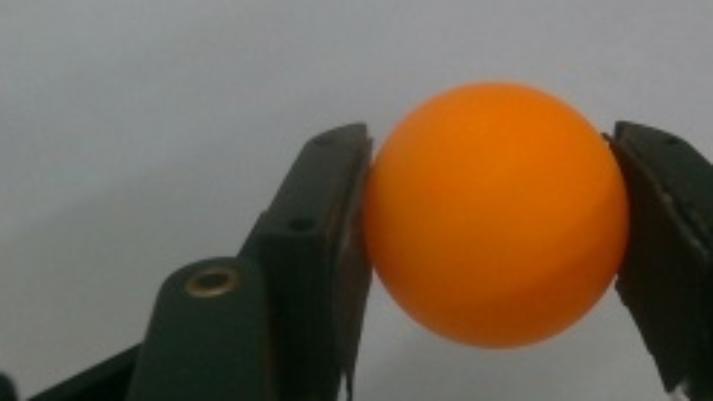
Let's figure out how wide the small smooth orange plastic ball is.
about 3.6 centimetres

